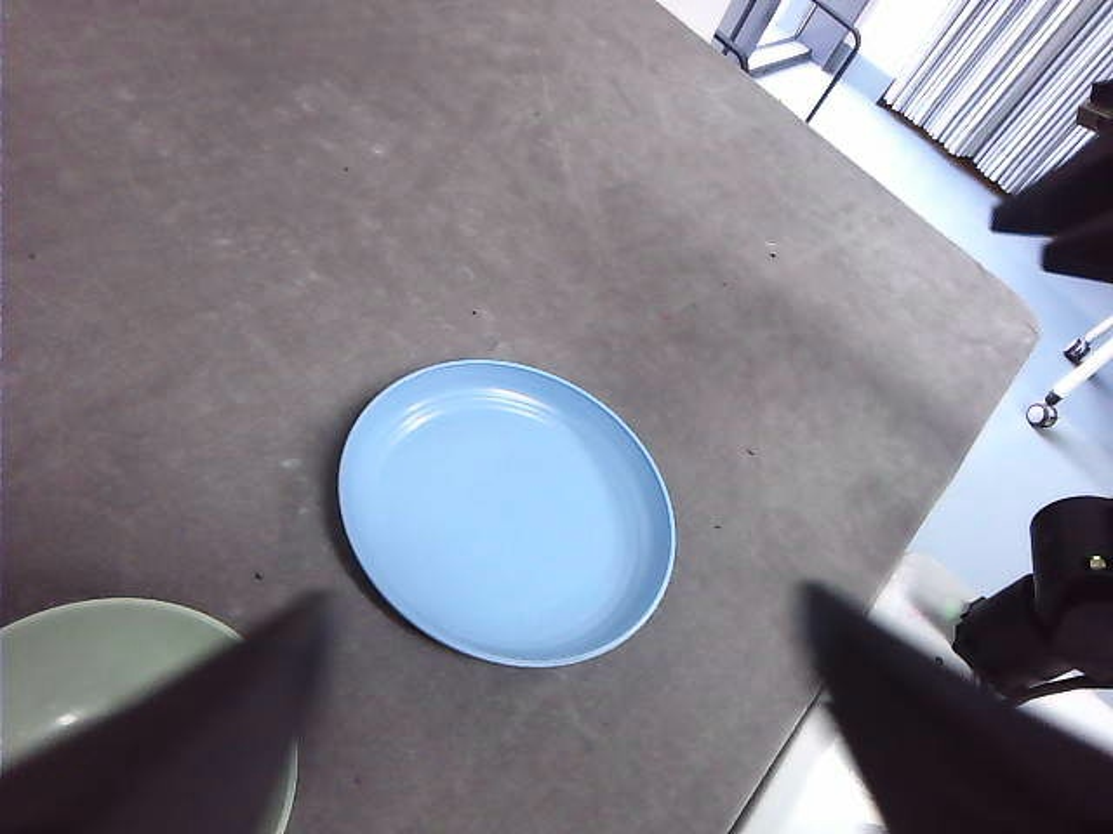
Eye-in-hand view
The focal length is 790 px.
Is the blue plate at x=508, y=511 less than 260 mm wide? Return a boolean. True
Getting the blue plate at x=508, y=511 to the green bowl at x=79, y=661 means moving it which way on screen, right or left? Left.
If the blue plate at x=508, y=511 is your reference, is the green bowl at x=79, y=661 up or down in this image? Down.
